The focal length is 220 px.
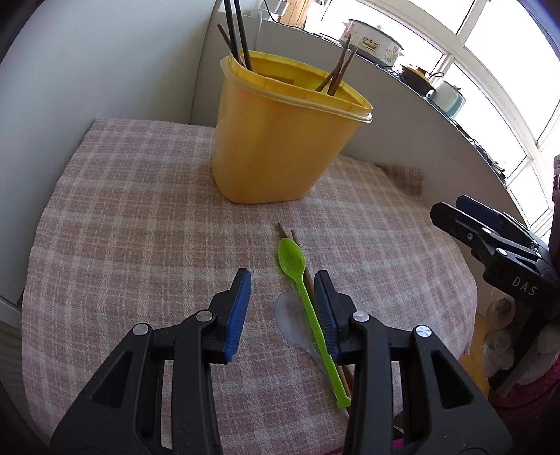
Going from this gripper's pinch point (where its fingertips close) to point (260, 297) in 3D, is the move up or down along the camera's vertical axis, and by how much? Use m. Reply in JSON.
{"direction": "down", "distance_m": 0.032}

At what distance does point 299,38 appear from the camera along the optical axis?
0.298m

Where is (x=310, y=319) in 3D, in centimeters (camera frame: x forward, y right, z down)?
(17.2, 2.6, 8.5)

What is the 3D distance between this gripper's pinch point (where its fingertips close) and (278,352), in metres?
0.077

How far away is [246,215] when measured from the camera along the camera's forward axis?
227 millimetres

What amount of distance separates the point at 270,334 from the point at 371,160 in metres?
0.409

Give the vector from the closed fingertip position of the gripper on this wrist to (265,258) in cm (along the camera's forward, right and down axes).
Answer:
(7.4, -1.4, 0.1)

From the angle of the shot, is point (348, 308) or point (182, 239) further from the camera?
point (182, 239)

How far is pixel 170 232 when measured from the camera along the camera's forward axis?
0.184 meters

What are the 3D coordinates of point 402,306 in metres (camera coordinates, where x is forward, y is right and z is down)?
(0.224, 0.153, 0.107)

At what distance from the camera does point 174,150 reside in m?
0.247

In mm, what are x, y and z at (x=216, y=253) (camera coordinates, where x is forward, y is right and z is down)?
(189, -59, 30)

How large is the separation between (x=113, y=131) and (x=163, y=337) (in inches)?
12.10

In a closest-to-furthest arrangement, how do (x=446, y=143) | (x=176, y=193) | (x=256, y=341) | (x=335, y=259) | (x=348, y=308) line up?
(x=348, y=308)
(x=256, y=341)
(x=176, y=193)
(x=335, y=259)
(x=446, y=143)

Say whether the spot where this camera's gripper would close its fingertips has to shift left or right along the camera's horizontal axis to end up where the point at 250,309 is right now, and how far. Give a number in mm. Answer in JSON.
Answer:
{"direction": "left", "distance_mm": 25}

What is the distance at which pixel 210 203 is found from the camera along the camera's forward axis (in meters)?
0.221

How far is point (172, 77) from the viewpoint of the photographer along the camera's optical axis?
0.335 meters

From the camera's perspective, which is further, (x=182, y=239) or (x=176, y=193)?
(x=176, y=193)

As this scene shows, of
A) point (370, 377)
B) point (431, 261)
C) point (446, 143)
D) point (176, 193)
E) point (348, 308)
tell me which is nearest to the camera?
point (370, 377)

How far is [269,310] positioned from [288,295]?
2.2 cm

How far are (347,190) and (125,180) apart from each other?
30.7 centimetres

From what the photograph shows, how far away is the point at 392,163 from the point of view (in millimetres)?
415

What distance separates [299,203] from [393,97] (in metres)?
0.293

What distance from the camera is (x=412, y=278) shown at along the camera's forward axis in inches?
10.18

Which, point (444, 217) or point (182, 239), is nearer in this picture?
point (444, 217)

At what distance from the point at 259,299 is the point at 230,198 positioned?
4.32 inches

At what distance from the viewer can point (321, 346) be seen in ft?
0.529
